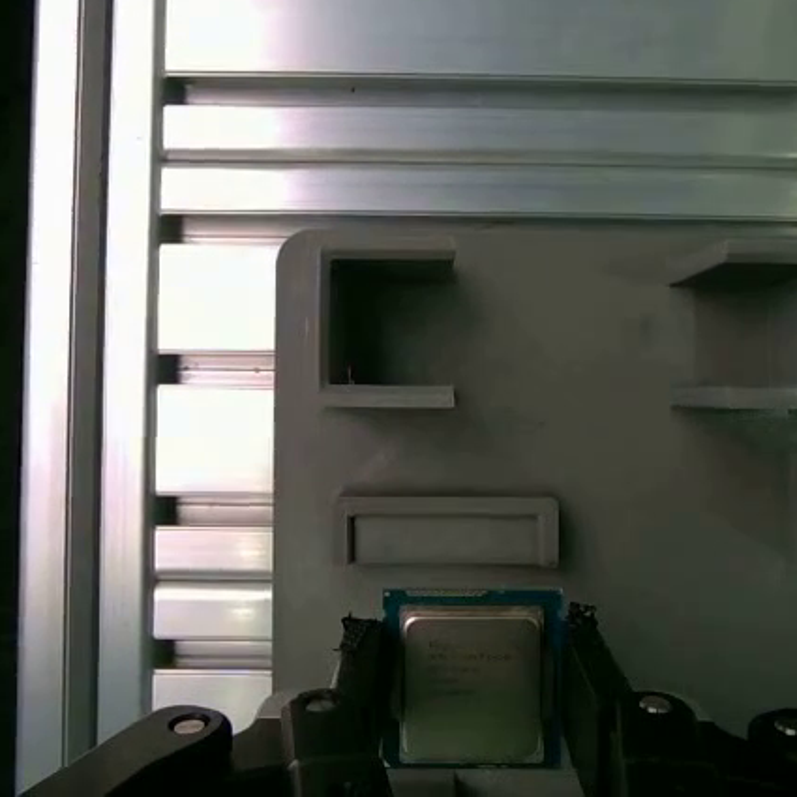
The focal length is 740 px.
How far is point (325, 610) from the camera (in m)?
0.20
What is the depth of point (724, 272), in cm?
18.2
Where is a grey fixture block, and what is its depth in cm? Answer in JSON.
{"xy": [769, 310], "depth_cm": 20.0}
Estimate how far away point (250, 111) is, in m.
0.21
